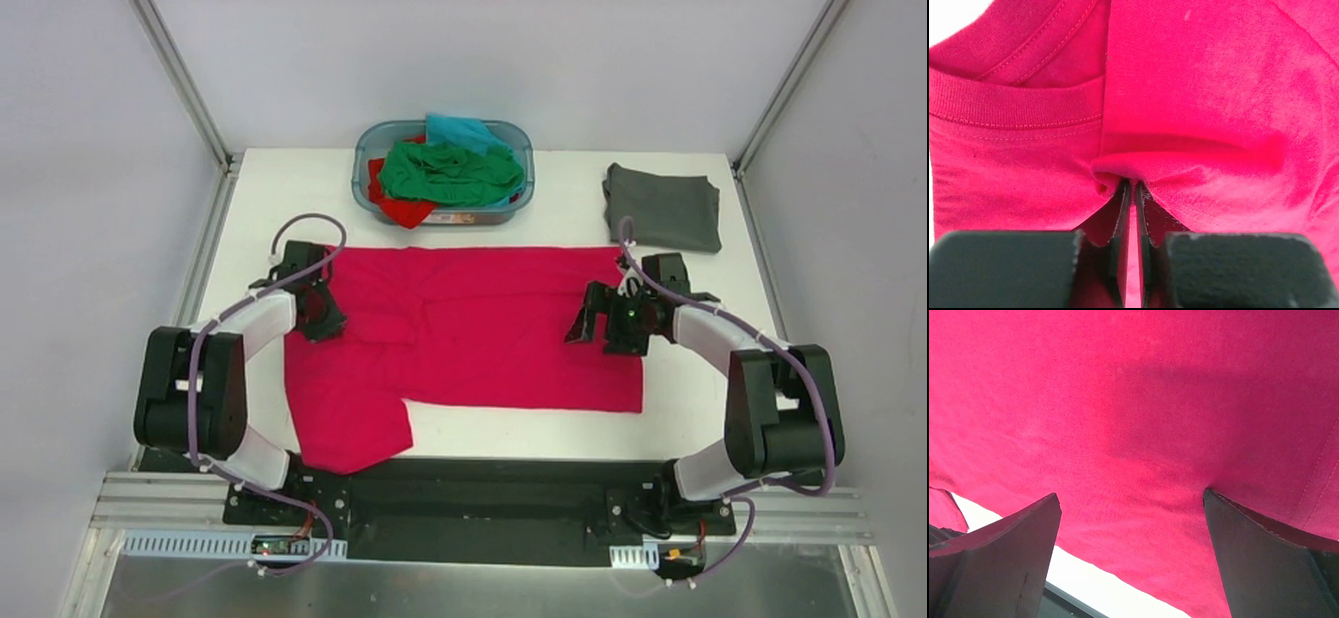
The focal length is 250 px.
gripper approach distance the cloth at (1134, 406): 36 mm.
